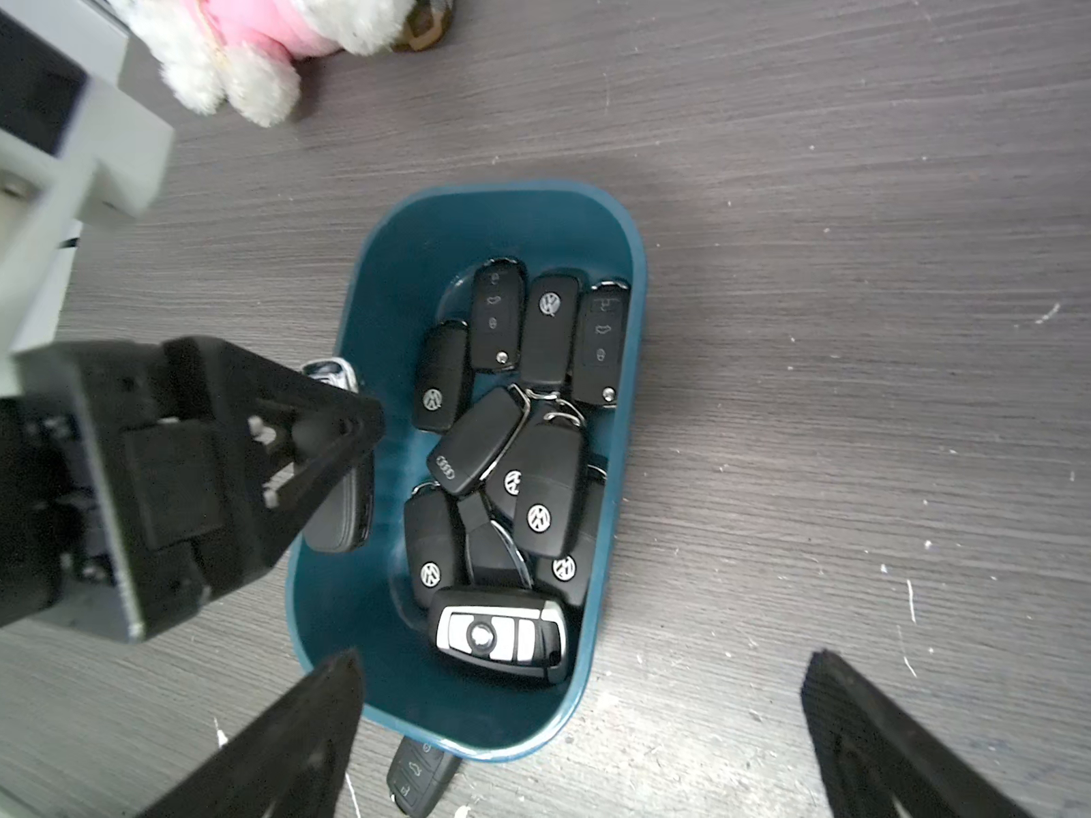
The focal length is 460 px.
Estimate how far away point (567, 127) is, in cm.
30.6
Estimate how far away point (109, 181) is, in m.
0.124
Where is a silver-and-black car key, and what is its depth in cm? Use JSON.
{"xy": [431, 521], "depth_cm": 26.5}
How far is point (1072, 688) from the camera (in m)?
0.187
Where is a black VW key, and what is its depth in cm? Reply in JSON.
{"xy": [604, 305], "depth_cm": 25.3}
